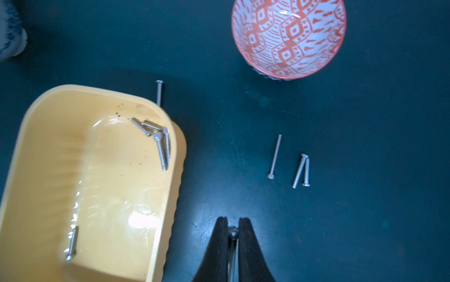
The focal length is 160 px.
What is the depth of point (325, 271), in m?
0.200
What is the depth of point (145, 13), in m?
0.238
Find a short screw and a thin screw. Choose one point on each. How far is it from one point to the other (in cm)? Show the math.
Short screw: pixel (305, 184), depth: about 20.6 cm
Thin screw: pixel (305, 157), depth: about 20.9 cm
Gap across the image: about 3.3 cm
Depth gap = 20.9 - 20.6 = 0.3 cm
Straight-line distance = sqrt(gap across the image^2 + depth gap^2) = sqrt(3.3^2 + 0.3^2) = 3.3 cm
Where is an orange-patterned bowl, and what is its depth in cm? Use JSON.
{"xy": [288, 34], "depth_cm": 20.9}
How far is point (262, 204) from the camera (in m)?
0.209
